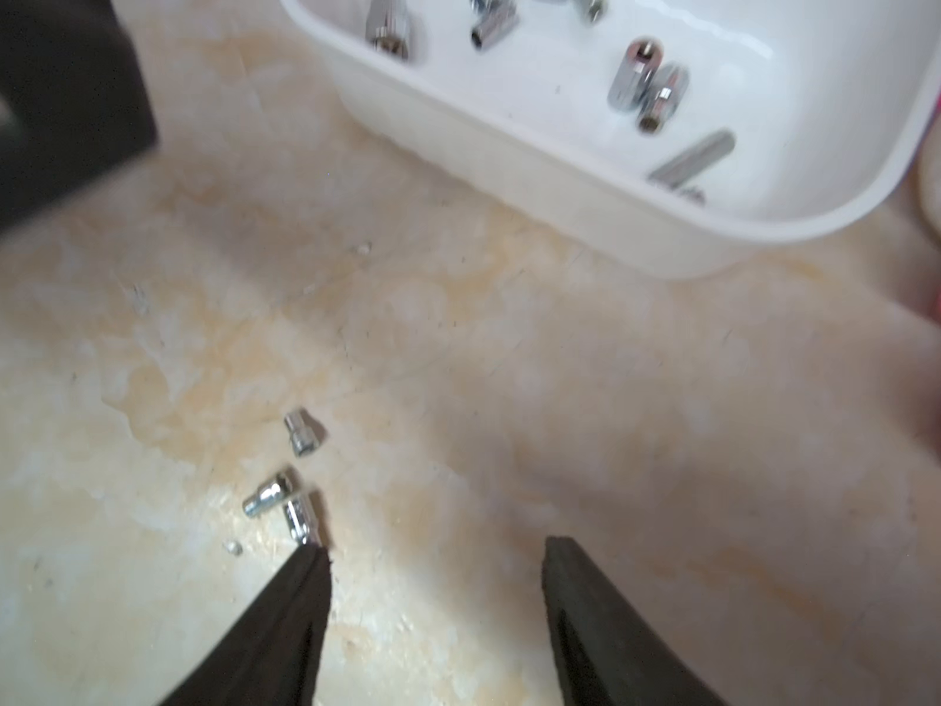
Question for the scene: gripper goes 9.7 cm ahead in its facing direction — is the wide chrome socket seen at column 394, row 42 still beyond it? Write 1 for yes and 0 for no.
=> 1
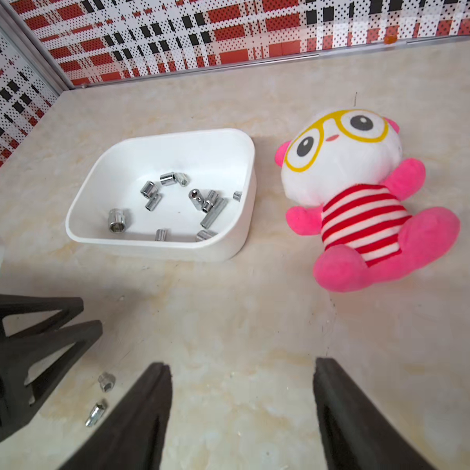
Question for the scene: gripper goes 7 cm ahead in its facing direction — is the plush doll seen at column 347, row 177 still beyond it? Write 1 for yes and 0 for no.
=> 1
